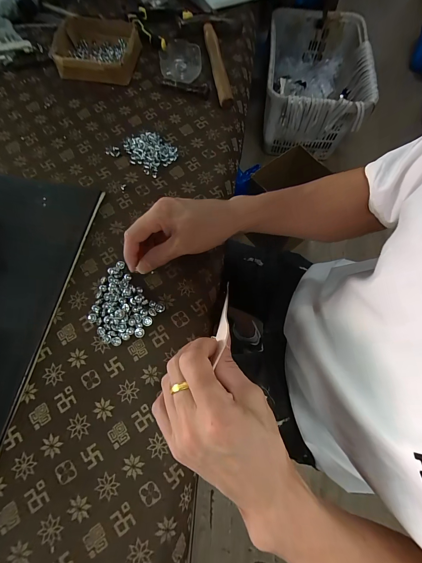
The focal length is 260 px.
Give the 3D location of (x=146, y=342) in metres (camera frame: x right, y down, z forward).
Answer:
(-0.082, 0.077, 0.328)

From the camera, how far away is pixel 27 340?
32.5 cm

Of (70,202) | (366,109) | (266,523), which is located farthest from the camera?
(366,109)

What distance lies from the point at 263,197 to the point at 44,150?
37.1cm

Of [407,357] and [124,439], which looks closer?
[407,357]

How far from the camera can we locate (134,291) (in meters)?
0.343

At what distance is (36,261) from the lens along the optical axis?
354mm

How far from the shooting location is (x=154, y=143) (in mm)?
425

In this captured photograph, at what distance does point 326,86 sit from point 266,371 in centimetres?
155.3

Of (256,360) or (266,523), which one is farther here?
(256,360)

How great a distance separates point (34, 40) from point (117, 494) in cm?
77.7

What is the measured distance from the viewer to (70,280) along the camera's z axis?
35.4 centimetres

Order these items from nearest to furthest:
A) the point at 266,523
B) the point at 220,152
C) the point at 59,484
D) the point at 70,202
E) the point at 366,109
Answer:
the point at 266,523 → the point at 59,484 → the point at 70,202 → the point at 220,152 → the point at 366,109

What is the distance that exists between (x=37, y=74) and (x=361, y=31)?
1480 millimetres

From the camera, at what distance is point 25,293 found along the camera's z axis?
0.342m

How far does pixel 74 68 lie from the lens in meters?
0.450

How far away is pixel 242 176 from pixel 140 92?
0.652 m

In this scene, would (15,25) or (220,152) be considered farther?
(15,25)

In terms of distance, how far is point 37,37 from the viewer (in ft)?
1.679

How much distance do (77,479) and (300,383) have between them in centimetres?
28.3

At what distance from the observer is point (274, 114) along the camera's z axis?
1135 millimetres

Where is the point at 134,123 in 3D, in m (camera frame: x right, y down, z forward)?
(-0.133, -0.273, 0.448)

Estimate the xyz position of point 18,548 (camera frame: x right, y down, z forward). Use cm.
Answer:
(-19.2, 26.5, 25.7)
